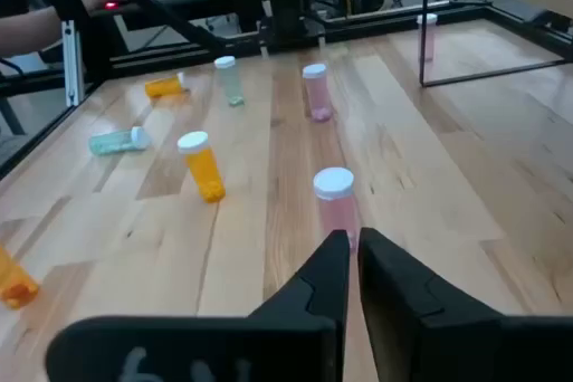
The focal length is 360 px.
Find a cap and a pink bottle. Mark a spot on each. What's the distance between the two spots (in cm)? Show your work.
Cap: pixel (194, 141), depth ≈ 30.0 cm
Pink bottle: pixel (333, 181), depth ≈ 23.2 cm
Gap in the image plane ≈ 11.8 cm
Depth gap = 30.0 - 23.2 = 6.8 cm
Total distance = sqrt(gap in the image plane^2 + depth gap^2) = sqrt(11.8^2 + 6.8^2) = 13.6 cm
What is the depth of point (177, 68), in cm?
67.2
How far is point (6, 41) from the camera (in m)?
0.667
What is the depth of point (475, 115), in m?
0.396
